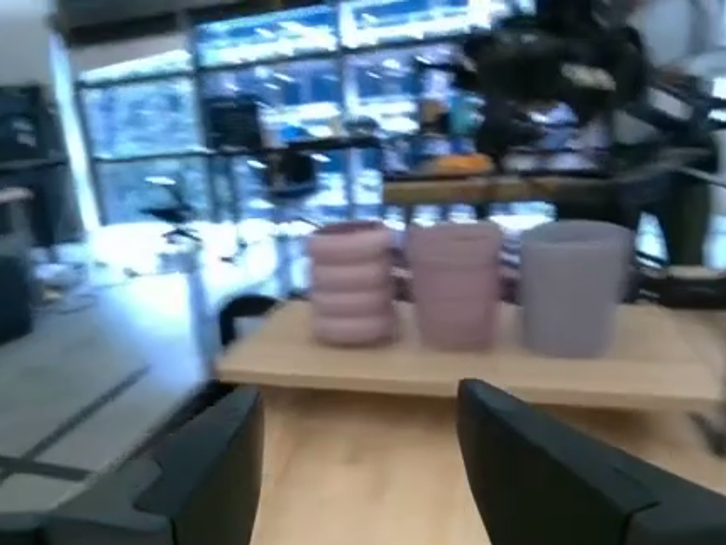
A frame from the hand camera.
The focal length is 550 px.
A gripper closing on the ribbed lavender mug at pixel (574, 251) needs an opening of about 80 millimeters.
The ribbed lavender mug at pixel (574, 251) has a depth from the camera of 412 millimeters.
